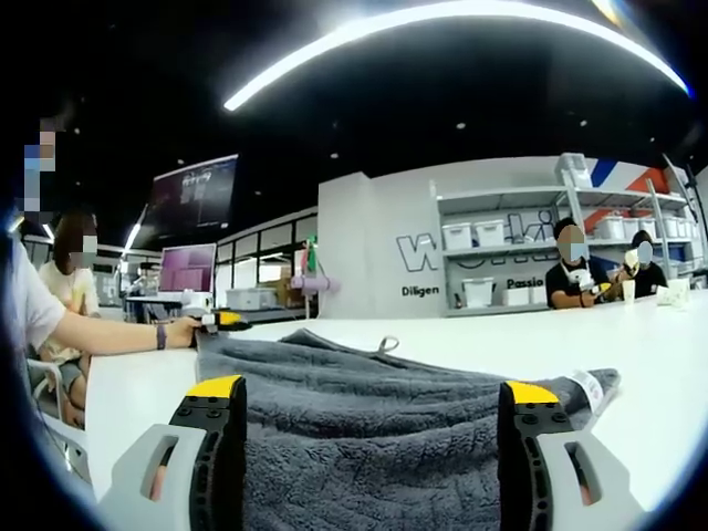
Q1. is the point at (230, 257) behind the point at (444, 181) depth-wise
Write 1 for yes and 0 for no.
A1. 1

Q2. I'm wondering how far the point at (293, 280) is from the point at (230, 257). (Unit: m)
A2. 3.81

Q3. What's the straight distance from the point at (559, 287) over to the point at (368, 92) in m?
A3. 2.27

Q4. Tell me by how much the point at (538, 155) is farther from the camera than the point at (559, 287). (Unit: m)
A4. 1.11

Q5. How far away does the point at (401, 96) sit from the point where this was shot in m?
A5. 1.77

